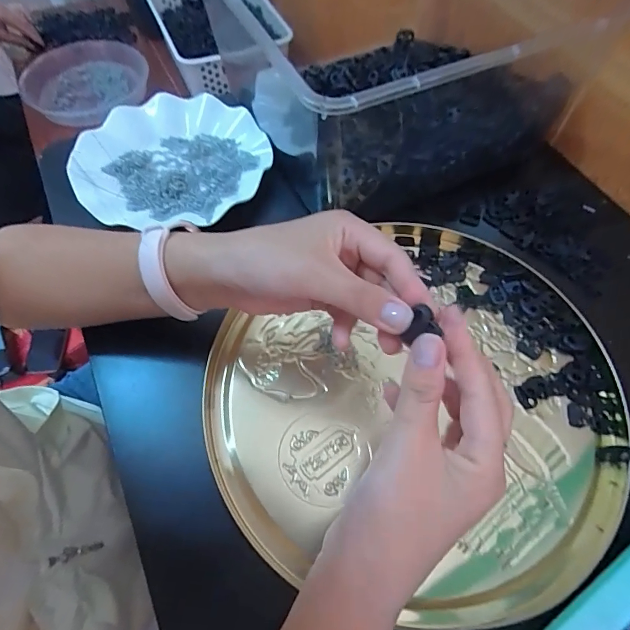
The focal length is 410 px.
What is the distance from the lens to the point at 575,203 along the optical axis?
40.2 cm

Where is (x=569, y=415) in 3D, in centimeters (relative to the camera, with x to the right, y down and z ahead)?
(18.7, 7.4, 29.7)

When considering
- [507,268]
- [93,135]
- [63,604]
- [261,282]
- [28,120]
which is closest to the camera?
[261,282]

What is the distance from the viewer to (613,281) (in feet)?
1.240

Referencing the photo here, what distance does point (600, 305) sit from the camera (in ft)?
1.250

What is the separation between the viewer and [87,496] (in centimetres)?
35.5

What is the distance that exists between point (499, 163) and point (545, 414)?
259 mm

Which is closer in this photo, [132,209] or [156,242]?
[156,242]

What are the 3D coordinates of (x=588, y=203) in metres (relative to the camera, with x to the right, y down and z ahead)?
(0.269, -0.109, 0.403)

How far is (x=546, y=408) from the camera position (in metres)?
0.298

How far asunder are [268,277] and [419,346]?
0.292 feet

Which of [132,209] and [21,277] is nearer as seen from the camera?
[21,277]

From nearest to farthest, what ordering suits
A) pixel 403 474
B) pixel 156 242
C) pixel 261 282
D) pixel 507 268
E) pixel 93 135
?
pixel 403 474 < pixel 261 282 < pixel 156 242 < pixel 507 268 < pixel 93 135

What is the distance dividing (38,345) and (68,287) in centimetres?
113.7

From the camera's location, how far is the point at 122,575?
323 mm

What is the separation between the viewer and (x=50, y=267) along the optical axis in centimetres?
30.5

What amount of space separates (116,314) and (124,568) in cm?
21.3

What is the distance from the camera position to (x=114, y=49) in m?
0.877

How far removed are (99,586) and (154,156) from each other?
39.3cm

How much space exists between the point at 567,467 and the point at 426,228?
8.67 inches

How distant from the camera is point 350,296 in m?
0.214

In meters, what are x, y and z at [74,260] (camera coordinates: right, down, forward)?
(-0.176, -0.040, 0.300)

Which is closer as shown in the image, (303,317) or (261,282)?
(261,282)
